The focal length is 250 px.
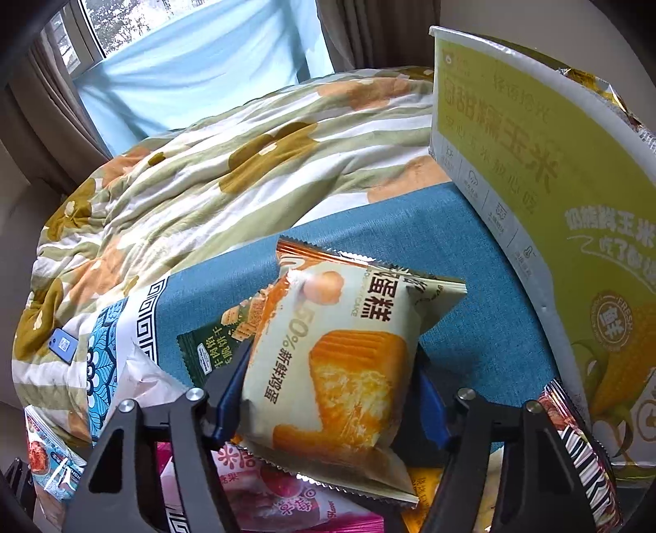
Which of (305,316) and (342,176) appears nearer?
(305,316)

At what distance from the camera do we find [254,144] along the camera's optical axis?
0.56 m

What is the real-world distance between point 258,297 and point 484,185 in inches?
6.36

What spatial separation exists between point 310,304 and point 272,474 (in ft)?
0.25

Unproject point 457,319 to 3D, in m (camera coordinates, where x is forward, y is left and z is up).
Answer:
(0.132, -0.074, -0.023)

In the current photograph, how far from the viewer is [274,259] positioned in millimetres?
178

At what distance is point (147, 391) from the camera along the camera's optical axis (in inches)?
4.47

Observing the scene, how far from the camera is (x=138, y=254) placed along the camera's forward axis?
47.4 centimetres

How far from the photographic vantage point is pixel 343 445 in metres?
0.07

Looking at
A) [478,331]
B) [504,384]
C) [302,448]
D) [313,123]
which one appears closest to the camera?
[302,448]

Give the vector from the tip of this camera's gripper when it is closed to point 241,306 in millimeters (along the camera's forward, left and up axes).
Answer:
(21, 56, 20)

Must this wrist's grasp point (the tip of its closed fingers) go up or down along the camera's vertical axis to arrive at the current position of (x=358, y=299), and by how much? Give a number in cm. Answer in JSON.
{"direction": "up", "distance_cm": 2.9}

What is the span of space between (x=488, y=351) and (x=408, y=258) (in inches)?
3.03

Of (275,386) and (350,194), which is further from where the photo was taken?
(350,194)

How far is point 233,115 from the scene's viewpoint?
26.78 inches

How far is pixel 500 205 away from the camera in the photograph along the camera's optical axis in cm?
12.2

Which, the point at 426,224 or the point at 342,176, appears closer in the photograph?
the point at 426,224

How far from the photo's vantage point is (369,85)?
0.59m

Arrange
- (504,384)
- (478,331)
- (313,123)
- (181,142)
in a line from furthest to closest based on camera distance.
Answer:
(181,142), (313,123), (478,331), (504,384)

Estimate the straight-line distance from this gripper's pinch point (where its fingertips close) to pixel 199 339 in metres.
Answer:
0.09

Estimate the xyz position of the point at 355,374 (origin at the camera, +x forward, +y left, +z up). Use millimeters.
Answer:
(78, -8, -31)

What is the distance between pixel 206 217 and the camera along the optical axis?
476mm

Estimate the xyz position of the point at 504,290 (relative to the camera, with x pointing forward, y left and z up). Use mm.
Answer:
(132, -111, -7)

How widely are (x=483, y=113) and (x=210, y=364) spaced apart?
0.22 metres

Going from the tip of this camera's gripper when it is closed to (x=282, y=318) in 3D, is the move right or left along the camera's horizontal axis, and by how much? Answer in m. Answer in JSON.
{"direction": "left", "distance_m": 0.018}

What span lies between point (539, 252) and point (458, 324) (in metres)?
0.06

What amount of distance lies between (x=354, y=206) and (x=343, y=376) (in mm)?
345
